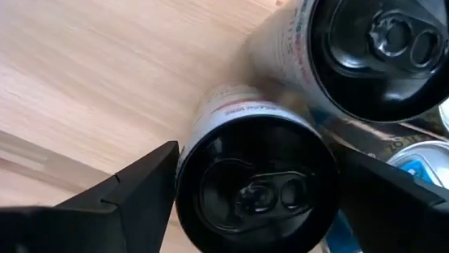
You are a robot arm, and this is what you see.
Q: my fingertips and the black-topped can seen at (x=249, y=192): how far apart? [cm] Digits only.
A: 2.5
